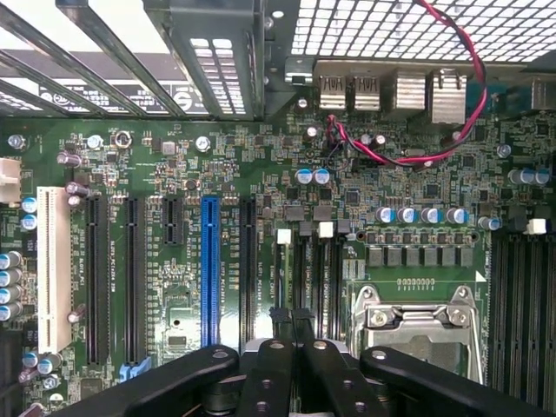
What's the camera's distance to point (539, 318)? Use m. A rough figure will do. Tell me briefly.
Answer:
Maybe 0.20 m.
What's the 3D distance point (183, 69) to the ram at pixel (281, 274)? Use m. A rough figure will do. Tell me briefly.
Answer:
Roughly 0.12 m in a straight line.
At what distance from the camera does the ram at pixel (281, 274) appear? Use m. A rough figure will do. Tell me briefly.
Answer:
Maybe 0.19 m.
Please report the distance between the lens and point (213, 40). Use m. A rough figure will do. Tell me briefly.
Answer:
Depth: 0.09 m.
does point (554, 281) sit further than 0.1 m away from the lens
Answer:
Yes.
